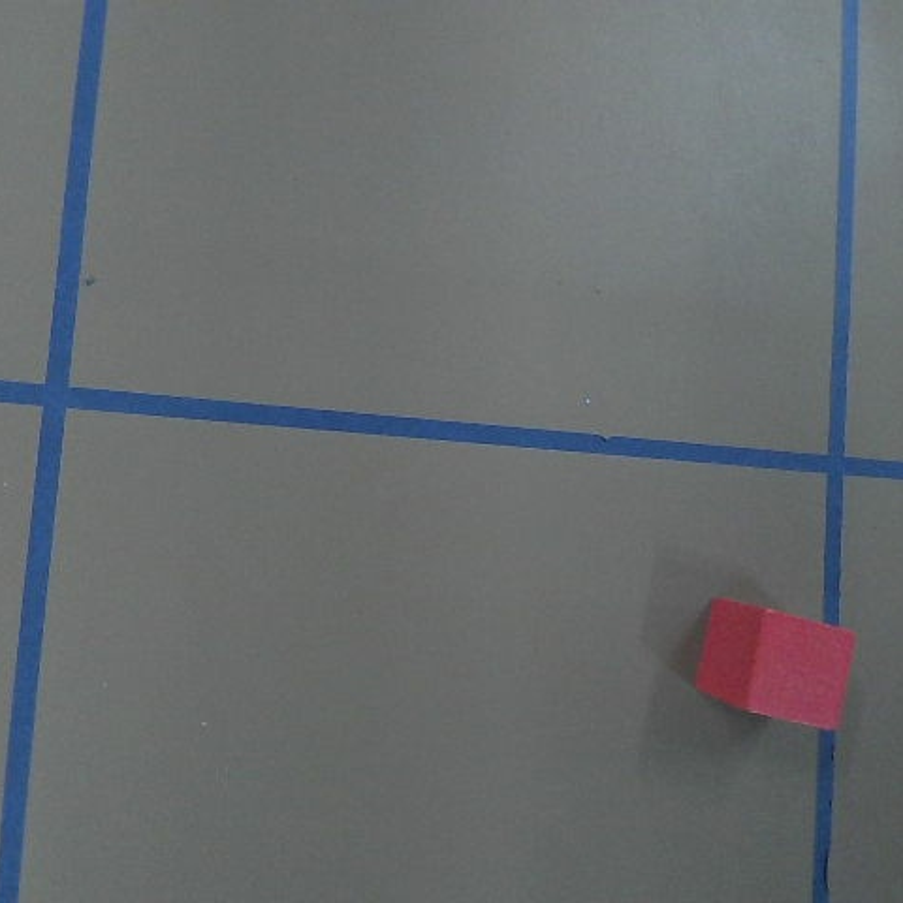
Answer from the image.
The block at (772, 663) is roughly 4.8 cm across.
The range from the camera to the block at (772, 663) is 41.2 cm.
